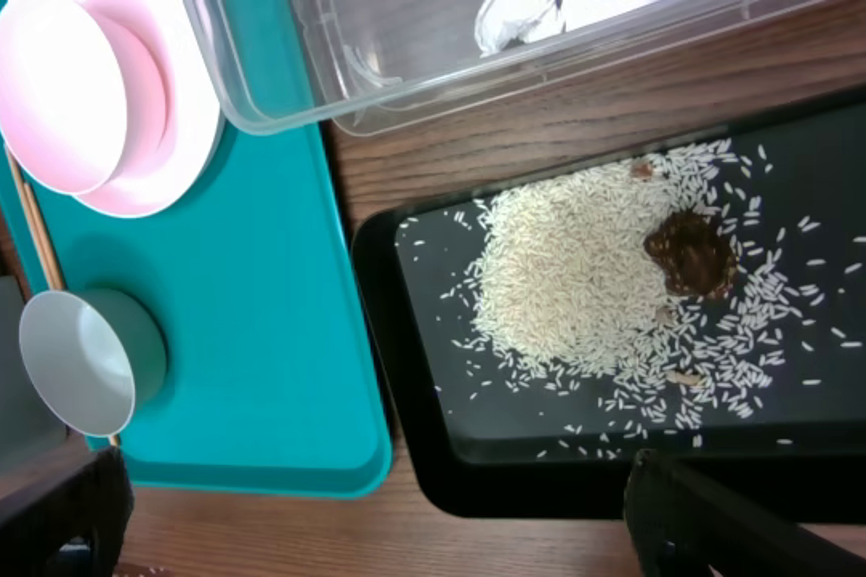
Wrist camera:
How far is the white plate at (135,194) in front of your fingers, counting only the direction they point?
0.285m.

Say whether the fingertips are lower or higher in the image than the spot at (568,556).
Higher.

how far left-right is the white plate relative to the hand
Left: 0.171m.

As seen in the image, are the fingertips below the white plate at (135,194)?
Yes.

